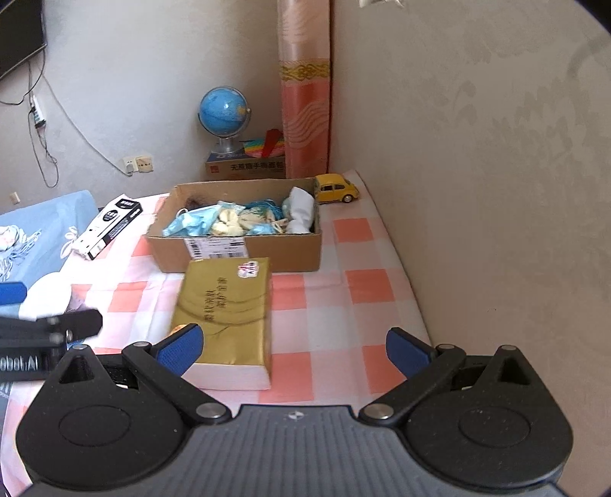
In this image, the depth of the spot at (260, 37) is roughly 0.902 metres.
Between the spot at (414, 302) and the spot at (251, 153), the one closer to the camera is the spot at (414, 302).
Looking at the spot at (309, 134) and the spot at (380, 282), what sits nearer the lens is the spot at (380, 282).
